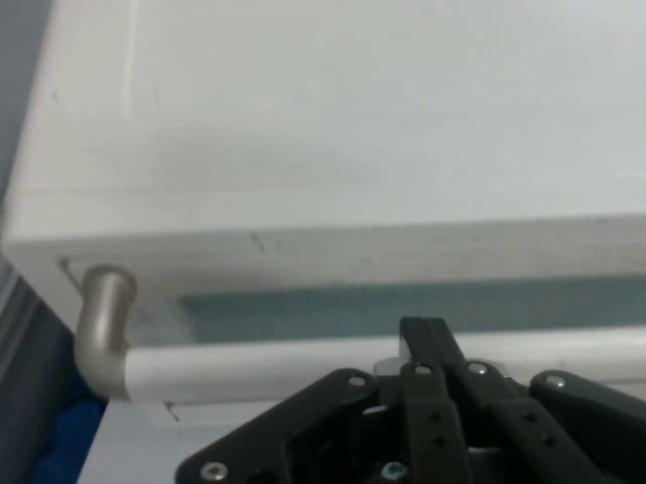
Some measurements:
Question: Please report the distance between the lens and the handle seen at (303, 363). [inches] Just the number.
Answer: 8.9

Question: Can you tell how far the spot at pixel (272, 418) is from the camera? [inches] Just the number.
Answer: 4.7

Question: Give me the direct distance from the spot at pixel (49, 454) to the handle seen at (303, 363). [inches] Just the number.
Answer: 24.3

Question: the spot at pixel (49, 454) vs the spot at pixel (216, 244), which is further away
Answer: spot at pixel (49, 454)

